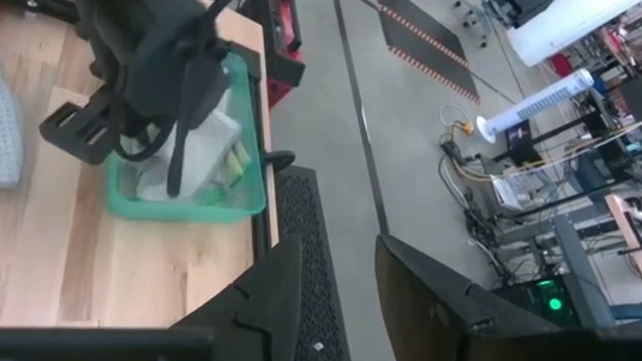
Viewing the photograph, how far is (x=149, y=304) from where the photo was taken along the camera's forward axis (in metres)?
0.421

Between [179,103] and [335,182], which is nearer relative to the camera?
[179,103]

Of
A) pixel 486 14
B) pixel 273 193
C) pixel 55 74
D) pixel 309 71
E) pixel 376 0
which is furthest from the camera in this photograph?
pixel 486 14

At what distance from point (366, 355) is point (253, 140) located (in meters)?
1.487

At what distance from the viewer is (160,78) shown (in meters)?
0.239

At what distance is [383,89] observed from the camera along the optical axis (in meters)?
2.881

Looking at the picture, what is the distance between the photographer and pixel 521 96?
196.01 inches

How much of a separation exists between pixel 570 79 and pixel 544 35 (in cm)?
168.2

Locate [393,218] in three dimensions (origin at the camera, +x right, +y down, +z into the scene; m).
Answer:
(0.416, 0.224, 2.292)

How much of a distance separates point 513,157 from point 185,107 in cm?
372.7

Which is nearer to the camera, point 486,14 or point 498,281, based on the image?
point 498,281

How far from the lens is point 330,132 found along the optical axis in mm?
2258

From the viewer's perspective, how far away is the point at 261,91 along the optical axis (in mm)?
649

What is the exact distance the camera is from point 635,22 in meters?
4.435

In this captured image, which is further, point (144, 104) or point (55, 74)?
point (55, 74)

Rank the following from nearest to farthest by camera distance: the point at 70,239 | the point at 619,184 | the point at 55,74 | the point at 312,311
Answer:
the point at 70,239 < the point at 55,74 < the point at 312,311 < the point at 619,184

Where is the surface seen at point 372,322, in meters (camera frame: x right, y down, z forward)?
(0.240, 0.667, 1.841)

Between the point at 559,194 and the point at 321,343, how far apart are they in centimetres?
320.8

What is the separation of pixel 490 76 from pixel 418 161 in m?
2.441

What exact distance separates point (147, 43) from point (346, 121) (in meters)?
2.219

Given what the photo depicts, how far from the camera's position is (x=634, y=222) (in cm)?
234.8

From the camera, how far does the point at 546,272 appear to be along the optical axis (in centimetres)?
266.6

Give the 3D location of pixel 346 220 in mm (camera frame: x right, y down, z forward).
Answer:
(127, 205, 2027)
